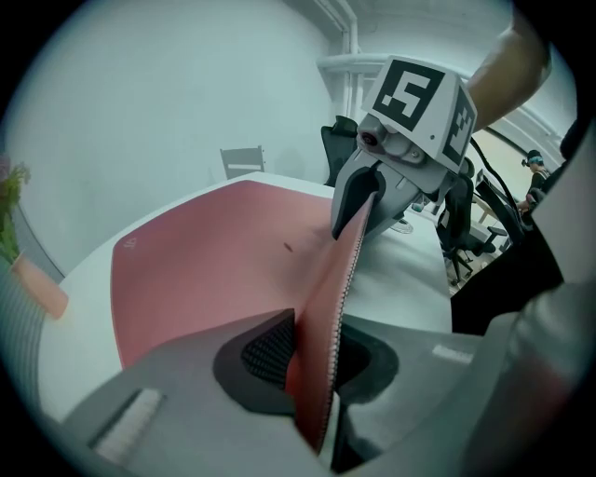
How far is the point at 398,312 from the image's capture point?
10.7cm

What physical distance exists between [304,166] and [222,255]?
78.94 inches

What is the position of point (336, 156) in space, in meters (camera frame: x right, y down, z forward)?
(0.327, -0.690, 1.081)

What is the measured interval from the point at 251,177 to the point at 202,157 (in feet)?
2.58

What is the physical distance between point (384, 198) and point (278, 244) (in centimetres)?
13.3

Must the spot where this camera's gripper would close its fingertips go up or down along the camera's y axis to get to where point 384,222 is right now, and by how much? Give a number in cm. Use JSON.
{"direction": "up", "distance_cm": 6.8}

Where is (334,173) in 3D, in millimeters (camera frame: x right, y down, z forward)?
(304, -535, 1093)

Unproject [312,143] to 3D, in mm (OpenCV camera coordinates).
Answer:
(201, -1342, 1784)

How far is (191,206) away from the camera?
0.26m

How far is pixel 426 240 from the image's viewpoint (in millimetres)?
194

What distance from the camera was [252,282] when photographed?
0.14m

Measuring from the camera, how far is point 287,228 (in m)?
0.21

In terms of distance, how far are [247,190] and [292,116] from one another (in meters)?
1.62

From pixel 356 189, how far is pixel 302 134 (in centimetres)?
188.5

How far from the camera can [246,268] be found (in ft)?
0.49

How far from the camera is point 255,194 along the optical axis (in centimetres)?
30.3

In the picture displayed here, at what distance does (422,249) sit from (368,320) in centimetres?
15.9

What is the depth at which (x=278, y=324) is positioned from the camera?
0.257ft

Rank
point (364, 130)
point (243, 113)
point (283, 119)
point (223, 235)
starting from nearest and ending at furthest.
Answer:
point (364, 130) → point (223, 235) → point (243, 113) → point (283, 119)

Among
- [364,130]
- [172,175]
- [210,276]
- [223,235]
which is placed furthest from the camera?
[172,175]

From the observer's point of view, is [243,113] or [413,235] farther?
[243,113]

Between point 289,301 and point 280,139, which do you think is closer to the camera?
point 289,301

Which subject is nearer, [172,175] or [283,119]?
[172,175]

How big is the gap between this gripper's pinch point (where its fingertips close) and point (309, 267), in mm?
47

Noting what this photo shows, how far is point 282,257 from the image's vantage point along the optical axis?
0.17m

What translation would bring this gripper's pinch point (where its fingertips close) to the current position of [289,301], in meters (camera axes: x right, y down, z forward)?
(-0.017, 0.008, 0.017)

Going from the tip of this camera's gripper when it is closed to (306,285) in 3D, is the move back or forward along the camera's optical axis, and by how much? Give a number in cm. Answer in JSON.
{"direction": "forward", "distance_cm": 2.8}
